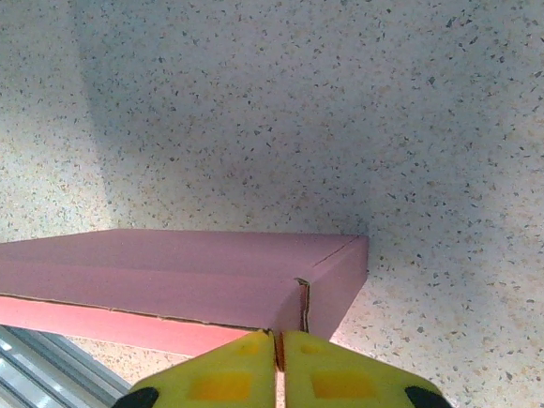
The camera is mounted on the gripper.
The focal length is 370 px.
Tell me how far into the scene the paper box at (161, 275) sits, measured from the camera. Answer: 13.5 centimetres.
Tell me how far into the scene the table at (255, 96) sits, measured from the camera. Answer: 24.8 centimetres.
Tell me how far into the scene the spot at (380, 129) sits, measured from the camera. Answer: 21.9 centimetres.
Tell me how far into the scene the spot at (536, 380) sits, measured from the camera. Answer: 19.3 centimetres.
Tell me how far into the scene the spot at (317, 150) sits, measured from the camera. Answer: 23.3 centimetres.
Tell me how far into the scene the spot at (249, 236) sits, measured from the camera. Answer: 23.1 centimetres.
